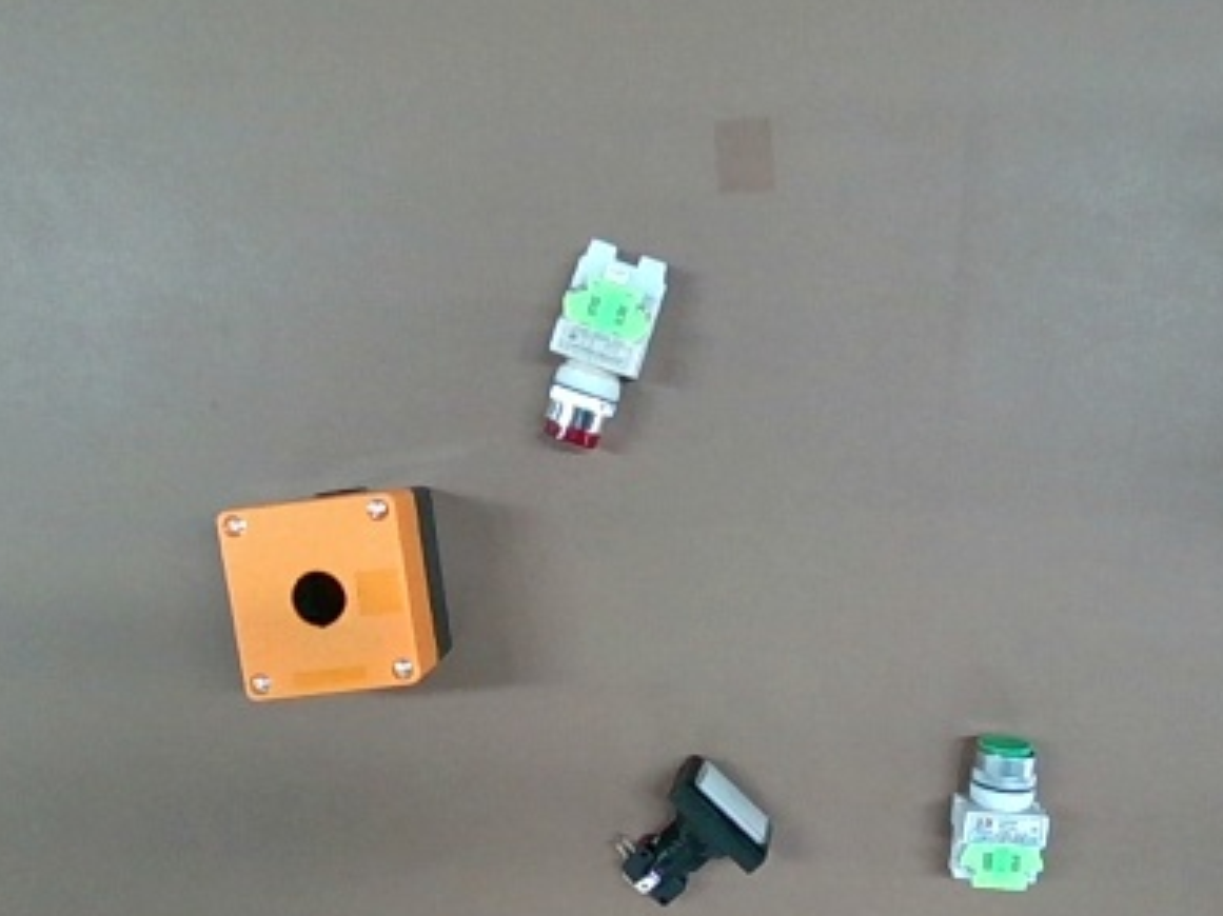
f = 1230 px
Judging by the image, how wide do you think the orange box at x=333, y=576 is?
8.4 cm
